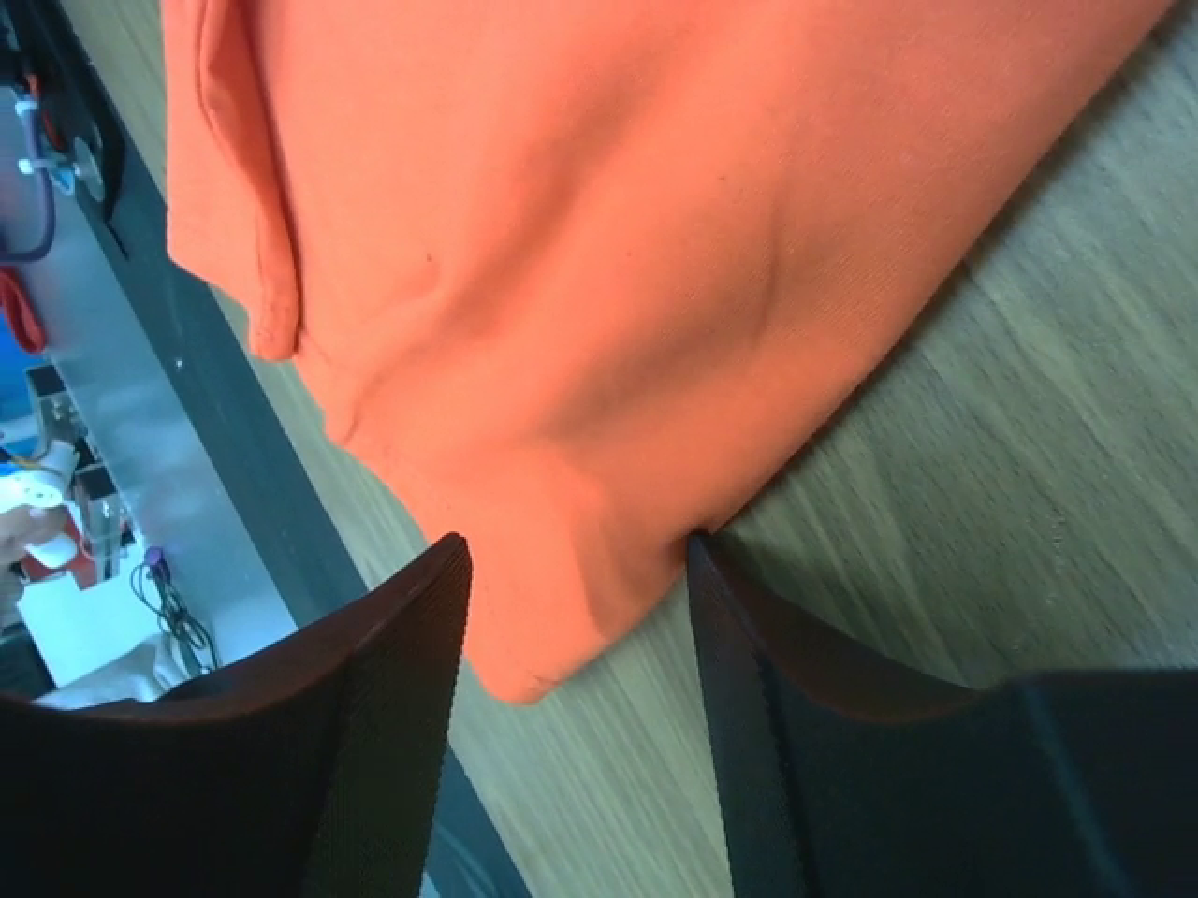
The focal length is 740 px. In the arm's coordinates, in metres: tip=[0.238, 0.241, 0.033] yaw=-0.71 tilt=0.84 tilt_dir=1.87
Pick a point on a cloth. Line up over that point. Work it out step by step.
Cloth: pixel (575, 257)
Where the gripper would land: (619, 524)
Error right in the picture ≈ -0.007 m
Error up in the picture ≈ 0.056 m
Picture right, in the arm's axes = (cos(yaw), sin(yaw)) = (cos(-0.71), sin(-0.71)) = (0.758, -0.652)
Picture up, in the arm's axes = (-sin(yaw), cos(yaw)) = (0.652, 0.758)
Move = error right × picture right + error up × picture up = -0.007 × (0.758, -0.652) + 0.056 × (0.652, 0.758) = (0.031, 0.047) m
New position = tip + move = (0.238, 0.241) + (0.031, 0.047) = (0.269, 0.288) m
Distance to move = √(0.031² + 0.047²) = 0.056 m
Lined up before moving (within 0.02 m)? 0.056 ≥ 0.02, so no
